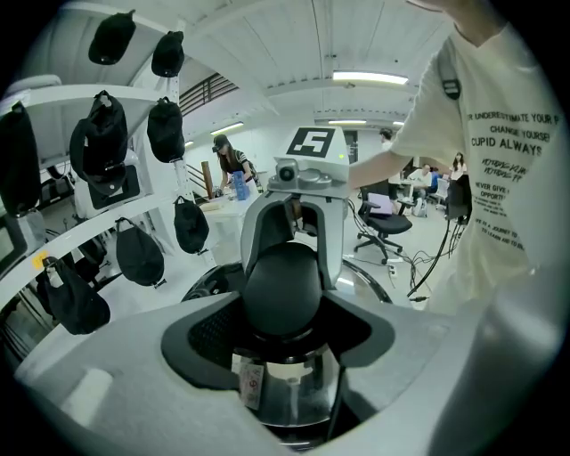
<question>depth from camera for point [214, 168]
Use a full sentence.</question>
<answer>The range from the camera to point [214, 168] is 410.4 cm.</answer>
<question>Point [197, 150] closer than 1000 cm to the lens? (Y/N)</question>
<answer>Y.</answer>
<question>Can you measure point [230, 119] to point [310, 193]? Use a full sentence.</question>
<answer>Measured point to point, point [230, 119] and point [310, 193] are 494.7 cm apart.</answer>
